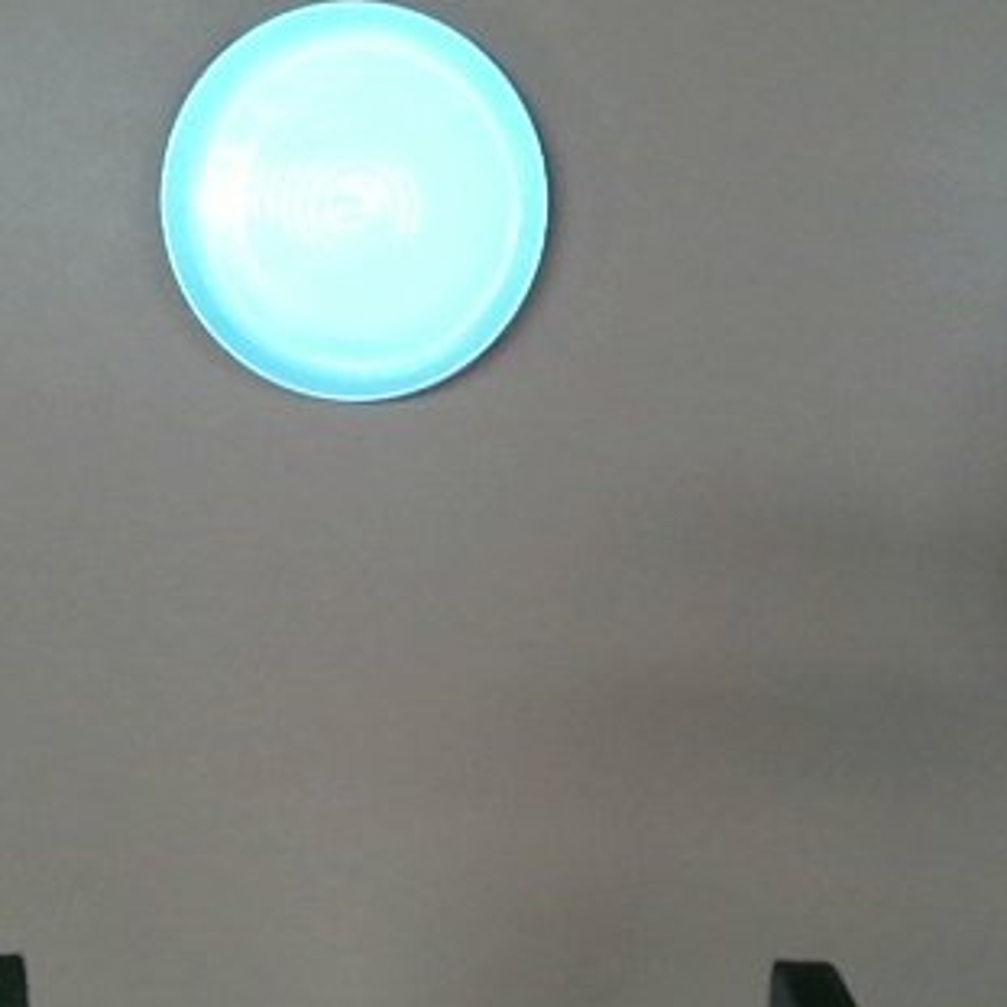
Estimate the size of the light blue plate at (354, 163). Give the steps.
True span ≈ 18.5 cm
Edges: (354, 1), (354, 399)
Span in the image = 399 - 1 = 398 px
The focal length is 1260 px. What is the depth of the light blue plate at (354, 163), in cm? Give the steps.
Depth = focal length · true span / span in the image = 1260 · 18.5 / 398 = 58.6 cm
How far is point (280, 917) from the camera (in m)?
0.69
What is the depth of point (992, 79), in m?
0.59
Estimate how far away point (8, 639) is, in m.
0.66
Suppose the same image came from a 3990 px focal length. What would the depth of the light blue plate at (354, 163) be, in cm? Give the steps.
Depth = focal length · true span / span in the image = 3990 · 18.5 / 398 = 185.5 cm
